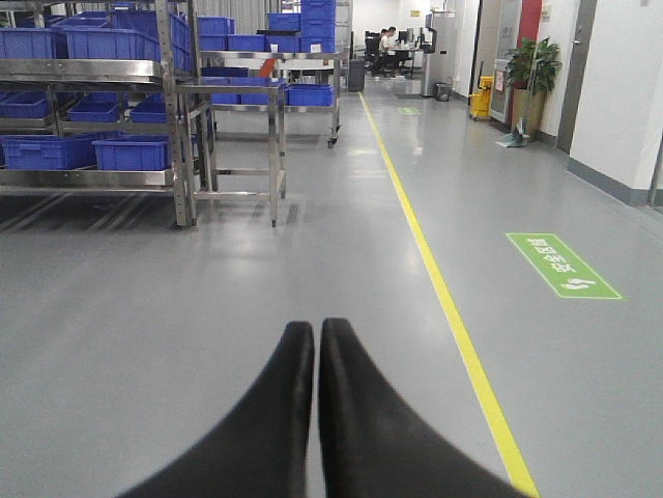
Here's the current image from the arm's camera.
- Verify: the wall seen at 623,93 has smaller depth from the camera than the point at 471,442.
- Nope
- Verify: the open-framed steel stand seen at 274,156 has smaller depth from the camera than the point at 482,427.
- Nope
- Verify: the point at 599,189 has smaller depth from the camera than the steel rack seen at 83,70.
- Nope
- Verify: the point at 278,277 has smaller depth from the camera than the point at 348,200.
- Yep
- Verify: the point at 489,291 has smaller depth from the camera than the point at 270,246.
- Yep
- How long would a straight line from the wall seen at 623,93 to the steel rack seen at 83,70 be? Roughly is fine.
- 3.3 m
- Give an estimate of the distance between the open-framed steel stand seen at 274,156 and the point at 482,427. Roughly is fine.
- 1.8 m
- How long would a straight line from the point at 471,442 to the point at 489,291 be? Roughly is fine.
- 0.9 m
